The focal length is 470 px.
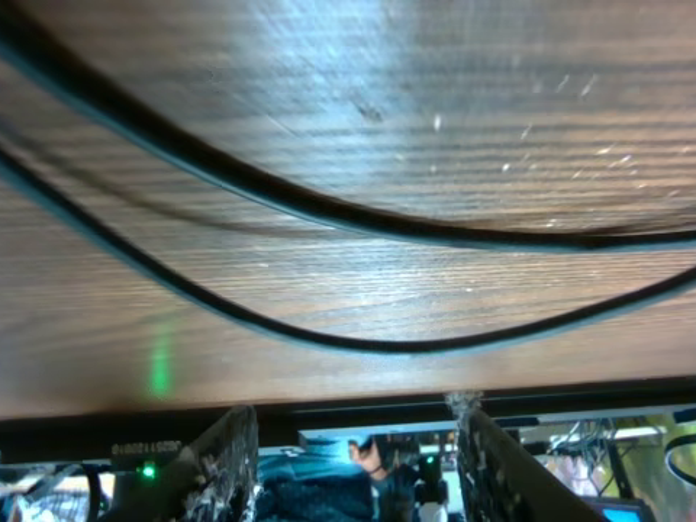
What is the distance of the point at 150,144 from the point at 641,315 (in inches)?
7.32

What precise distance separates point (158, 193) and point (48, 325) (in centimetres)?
10.1

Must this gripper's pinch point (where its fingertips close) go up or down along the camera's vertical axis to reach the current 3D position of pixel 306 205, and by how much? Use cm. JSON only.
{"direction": "up", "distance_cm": 4.5}

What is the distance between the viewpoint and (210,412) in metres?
0.335

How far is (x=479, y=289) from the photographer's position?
5.73 inches

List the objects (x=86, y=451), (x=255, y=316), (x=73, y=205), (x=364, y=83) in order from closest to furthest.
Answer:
(x=364, y=83), (x=73, y=205), (x=255, y=316), (x=86, y=451)

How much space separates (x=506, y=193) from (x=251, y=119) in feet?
0.173

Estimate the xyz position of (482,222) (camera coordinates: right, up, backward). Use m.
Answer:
(0.030, 0.009, -0.105)

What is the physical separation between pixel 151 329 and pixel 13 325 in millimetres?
42

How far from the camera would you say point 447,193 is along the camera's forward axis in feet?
0.308

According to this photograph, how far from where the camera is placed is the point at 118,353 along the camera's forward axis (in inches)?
7.68

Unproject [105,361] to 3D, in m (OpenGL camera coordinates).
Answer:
(-0.105, -0.044, -0.207)

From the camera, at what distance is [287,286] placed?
13.7cm

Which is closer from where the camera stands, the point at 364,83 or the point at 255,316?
the point at 364,83

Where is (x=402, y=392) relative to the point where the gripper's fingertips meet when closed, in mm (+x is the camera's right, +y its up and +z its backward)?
(36, -58, -232)

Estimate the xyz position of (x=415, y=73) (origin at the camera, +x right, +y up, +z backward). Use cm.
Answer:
(0.9, 2.6, -6.4)

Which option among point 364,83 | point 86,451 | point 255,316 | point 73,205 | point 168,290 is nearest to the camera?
point 364,83

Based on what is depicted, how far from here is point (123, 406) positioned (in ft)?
1.045

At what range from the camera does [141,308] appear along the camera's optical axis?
14.7cm

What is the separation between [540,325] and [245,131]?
0.152m

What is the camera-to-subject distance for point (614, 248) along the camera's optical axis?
0.398ft

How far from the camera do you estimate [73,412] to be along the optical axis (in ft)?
1.077

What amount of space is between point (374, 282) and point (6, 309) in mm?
110

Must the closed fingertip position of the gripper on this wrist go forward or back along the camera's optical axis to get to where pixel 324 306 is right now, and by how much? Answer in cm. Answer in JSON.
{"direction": "forward", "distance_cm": 5.9}

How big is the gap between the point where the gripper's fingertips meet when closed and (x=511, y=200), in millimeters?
56

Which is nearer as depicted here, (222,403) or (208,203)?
(208,203)

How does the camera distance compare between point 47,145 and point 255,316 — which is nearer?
point 47,145
